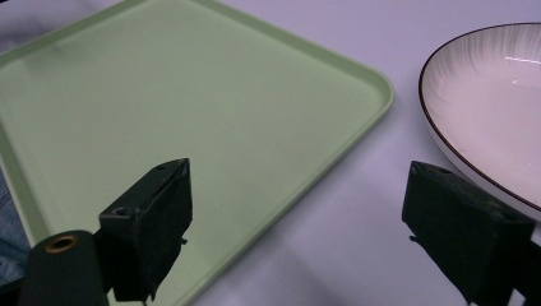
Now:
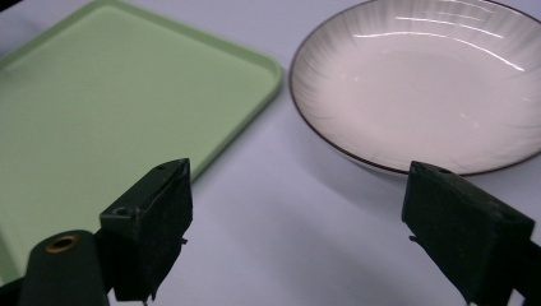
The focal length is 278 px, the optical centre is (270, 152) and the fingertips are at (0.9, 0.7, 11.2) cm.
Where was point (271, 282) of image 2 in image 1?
out of view
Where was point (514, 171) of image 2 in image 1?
out of view
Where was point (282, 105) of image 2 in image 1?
[392, 128]
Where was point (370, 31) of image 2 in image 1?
[494, 58]
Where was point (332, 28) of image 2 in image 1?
[455, 50]
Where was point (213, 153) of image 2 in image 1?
[315, 174]
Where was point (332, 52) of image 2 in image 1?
[451, 77]
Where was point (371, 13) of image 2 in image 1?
[500, 38]
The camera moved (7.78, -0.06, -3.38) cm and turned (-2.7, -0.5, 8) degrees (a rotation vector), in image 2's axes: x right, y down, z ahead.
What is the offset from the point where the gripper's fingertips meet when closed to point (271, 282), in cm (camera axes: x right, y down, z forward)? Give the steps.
Match in image 1: out of view, so can't triangulate
Depth ≈ 16.4 cm
Right of the camera = (x - centre x) * depth / focal length = (271 - 270) * 16.4 / 278 = 0.1 cm
Down from the camera = (y - centre y) * depth / focal length = (282 - 152) * 16.4 / 278 = 7.7 cm
Offset = (right, down, depth) - fingertips = (0.1, 7.7, 16.4) - (0.9, 0.7, 11.2) = (-0.8, 7.0, 5.2) cm
Between the fingers? no
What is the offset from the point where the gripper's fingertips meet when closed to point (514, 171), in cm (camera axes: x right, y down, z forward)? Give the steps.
Match in image 1: out of view, so can't triangulate
Depth ≈ 16.8 cm
Right of the camera ≈ 14.9 cm
Down from the camera ≈ 1.1 cm
Offset = (right, down, depth) - fingertips = (14.9, 1.1, 16.8) - (0.9, 0.7, 11.2) = (14.0, 0.4, 5.6) cm
Between the fingers? no
